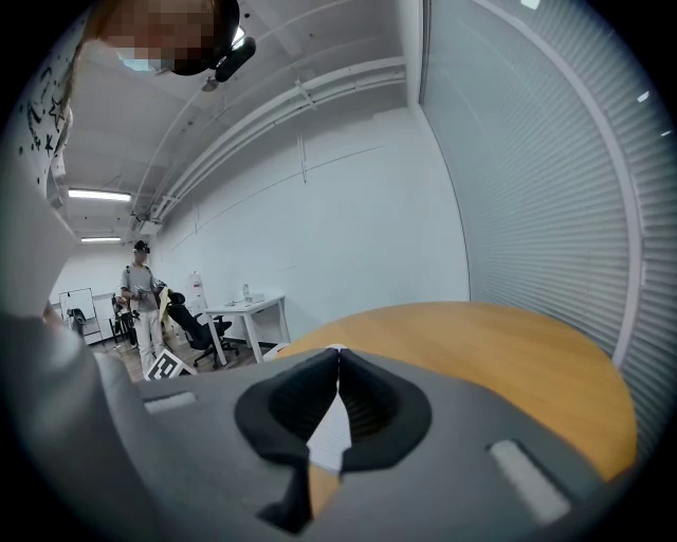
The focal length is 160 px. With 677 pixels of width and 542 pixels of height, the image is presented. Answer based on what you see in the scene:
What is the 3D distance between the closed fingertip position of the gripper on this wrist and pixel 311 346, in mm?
525

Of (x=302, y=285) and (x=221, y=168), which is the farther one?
(x=221, y=168)

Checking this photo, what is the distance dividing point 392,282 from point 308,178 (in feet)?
4.961

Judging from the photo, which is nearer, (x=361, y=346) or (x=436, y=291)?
(x=361, y=346)

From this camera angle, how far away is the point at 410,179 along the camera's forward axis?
138.7 centimetres

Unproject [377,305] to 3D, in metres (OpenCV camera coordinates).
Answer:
(0.389, 0.369, 1.596)

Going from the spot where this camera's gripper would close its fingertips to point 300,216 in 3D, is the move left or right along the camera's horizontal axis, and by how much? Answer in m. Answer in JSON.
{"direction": "left", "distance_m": 0.441}

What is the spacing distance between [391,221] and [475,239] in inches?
30.56

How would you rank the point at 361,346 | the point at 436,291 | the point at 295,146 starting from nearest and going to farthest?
the point at 361,346, the point at 436,291, the point at 295,146

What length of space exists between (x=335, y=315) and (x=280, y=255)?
98.7 cm

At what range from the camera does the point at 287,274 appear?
6.216 feet

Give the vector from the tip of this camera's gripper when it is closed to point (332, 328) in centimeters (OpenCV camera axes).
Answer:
(-2.4, 21.9, 60.2)

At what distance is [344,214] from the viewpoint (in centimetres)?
162.4

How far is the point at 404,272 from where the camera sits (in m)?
1.489

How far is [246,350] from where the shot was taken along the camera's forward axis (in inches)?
82.17

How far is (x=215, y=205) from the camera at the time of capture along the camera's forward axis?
2.290m

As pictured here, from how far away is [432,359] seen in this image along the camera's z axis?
36.6 cm

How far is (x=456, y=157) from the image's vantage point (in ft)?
2.750

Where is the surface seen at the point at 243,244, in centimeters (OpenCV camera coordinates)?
(-138.4, -37.2, 209.6)

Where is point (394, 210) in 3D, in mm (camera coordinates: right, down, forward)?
(538, -586, 1470)

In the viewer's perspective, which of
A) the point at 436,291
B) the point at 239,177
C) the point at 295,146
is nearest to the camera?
the point at 436,291

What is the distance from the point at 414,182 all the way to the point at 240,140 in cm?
214.0

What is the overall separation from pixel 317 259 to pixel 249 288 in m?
1.194

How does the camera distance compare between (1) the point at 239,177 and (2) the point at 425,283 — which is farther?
(1) the point at 239,177

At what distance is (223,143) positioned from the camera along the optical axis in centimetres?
147.9

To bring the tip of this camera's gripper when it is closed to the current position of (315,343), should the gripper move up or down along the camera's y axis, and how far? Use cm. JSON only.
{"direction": "down", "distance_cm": 23.6}

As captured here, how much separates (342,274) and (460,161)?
142.5 cm
